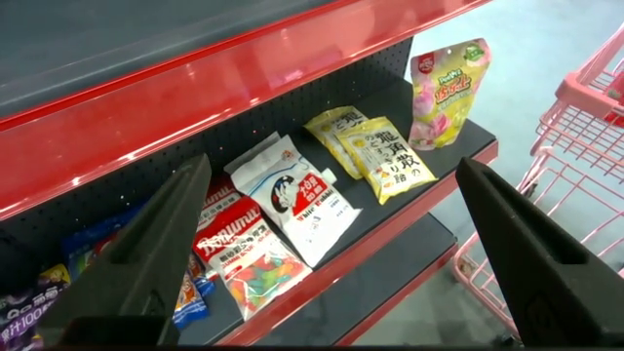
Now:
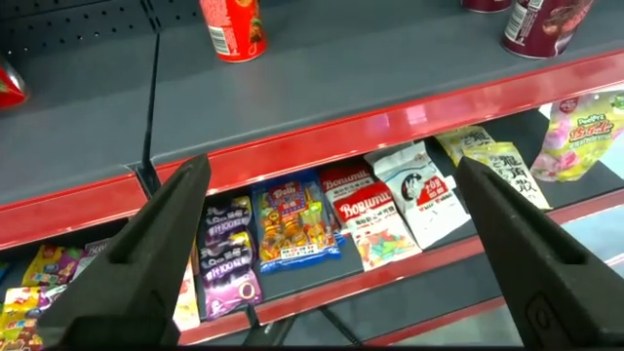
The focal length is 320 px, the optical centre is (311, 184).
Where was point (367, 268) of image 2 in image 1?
[247, 315]
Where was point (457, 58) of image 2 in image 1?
out of view
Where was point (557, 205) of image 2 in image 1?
[441, 174]
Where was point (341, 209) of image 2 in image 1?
[199, 245]
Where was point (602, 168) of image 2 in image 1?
[470, 124]
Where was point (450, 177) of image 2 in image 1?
[328, 171]
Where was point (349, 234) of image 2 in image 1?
[217, 276]
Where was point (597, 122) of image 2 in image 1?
[456, 78]
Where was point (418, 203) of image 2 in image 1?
[295, 211]
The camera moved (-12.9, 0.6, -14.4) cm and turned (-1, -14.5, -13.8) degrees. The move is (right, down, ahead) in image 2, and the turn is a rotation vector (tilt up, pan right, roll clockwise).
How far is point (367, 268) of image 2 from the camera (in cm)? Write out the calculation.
Same point in image 1: (247, 315)
Lens distortion: small
Corrected for the turn = (247, 315) rotated by (1, 14.5, 13.8) degrees = (301, 296)
Disparity in x = 301 - 367 = -66 px
Pixels from centre = 301 - 311 = -10 px
Depth = (focal length × move right - pixels from centre × move ahead) / disparity = (320 × (-12.9) - (-10) × (-14.4)) / (-66) = (-4128 - 144) / (-66) = -4272 / (-66) = 64.7 cm
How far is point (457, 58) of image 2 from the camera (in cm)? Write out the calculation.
Same point in image 1: out of view, so can't triangulate
Depth ≈ 35.1 cm
